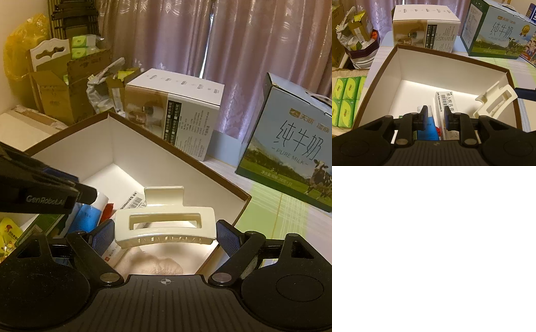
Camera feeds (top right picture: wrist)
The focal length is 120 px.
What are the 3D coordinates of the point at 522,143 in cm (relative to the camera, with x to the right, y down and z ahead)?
(5.1, 3.6, 4.7)

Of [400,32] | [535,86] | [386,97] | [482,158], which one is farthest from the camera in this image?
[535,86]

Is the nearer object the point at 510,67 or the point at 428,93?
the point at 428,93

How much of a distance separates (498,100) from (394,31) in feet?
0.865

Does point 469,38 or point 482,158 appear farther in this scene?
point 469,38

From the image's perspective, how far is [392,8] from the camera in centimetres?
100.3

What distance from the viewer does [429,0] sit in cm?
96.9

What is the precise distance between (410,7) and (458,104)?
300 millimetres

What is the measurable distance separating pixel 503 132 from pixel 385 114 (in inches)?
8.46

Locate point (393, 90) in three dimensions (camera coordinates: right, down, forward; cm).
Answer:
(-8.8, 1.6, 24.2)

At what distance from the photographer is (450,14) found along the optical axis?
28.7 centimetres

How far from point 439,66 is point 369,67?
0.755m

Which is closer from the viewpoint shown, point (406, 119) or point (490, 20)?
point (406, 119)

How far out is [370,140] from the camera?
0.056 meters

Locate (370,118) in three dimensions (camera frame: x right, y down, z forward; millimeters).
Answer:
(-96, 53, 153)

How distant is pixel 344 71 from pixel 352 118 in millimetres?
394

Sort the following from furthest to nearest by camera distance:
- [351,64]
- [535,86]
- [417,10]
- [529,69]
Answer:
1. [351,64]
2. [529,69]
3. [535,86]
4. [417,10]

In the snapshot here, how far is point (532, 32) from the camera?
30.0cm

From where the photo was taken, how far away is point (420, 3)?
990mm

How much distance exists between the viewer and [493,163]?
40 millimetres

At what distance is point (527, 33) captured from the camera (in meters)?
0.303

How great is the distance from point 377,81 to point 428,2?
3.776 ft

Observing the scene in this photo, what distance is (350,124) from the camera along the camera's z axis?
1.143ft
